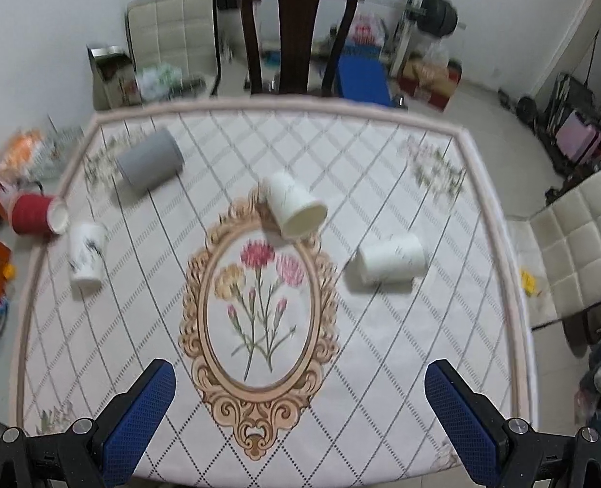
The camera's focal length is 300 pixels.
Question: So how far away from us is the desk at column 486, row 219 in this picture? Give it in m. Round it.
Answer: 0.51

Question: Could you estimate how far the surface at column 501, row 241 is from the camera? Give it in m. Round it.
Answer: 0.49

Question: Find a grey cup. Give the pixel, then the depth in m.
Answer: column 150, row 161, 0.43 meters

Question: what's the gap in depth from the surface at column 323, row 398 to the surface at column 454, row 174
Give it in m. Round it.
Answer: 0.21

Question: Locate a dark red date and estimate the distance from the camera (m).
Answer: No dark red date in view

